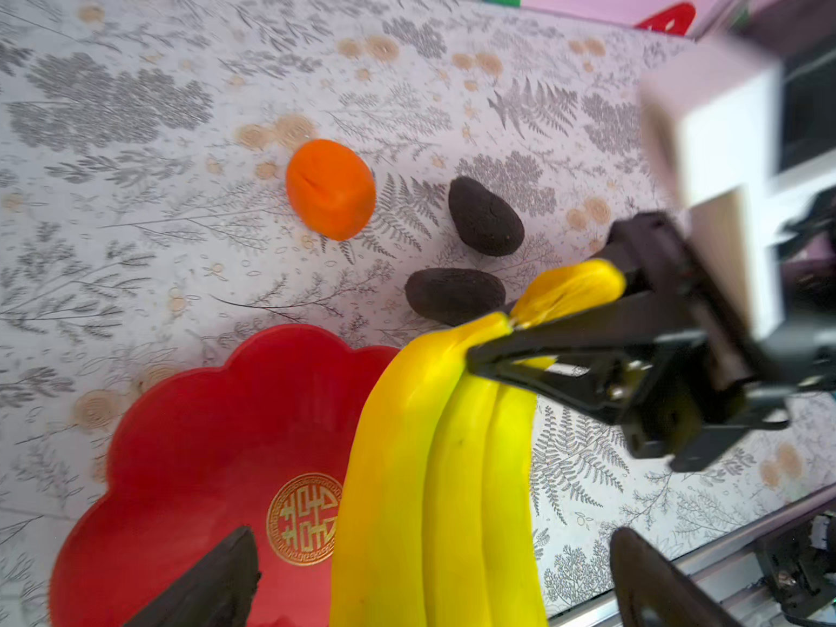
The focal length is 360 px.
**Question:** If the gripper moves 0.29 meters in the direction it points, is it still short of the red flower-shaped fruit bowl at (229, 451), or not? (yes/no)
**Answer:** No

**Question:** left or right of the gripper, the red flower-shaped fruit bowl at (229, 451)?
**Answer:** Left

**Question:** Quick one: fingertip distance to the orange at (329, 183), in metres?
**Answer:** 0.272 meters

